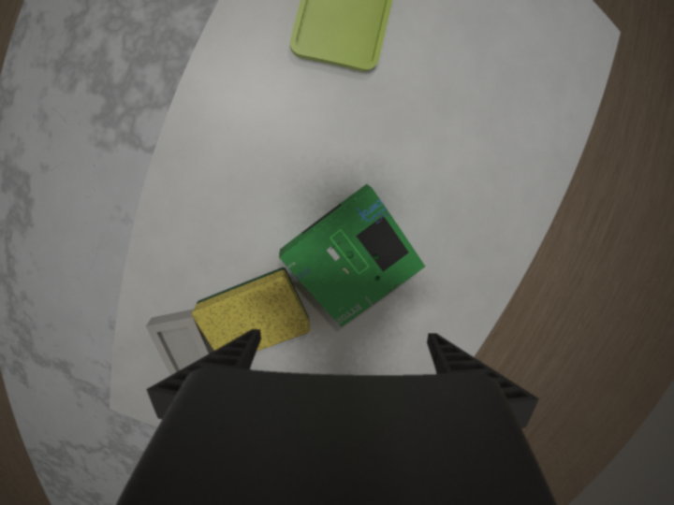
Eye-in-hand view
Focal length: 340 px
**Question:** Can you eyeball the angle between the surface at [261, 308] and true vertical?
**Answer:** 90 degrees

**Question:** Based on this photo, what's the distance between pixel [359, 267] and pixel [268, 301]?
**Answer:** 3 inches

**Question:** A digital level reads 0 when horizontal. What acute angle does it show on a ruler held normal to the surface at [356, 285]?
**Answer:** 90 degrees

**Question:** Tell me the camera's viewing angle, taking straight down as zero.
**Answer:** 21 degrees

